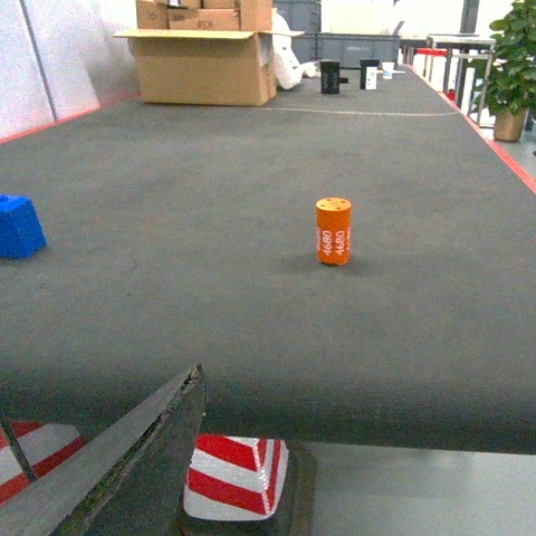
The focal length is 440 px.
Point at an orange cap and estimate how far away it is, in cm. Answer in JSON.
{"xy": [333, 230], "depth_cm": 57.4}
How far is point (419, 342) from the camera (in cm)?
46.6
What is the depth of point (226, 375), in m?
0.429
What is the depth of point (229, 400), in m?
0.423
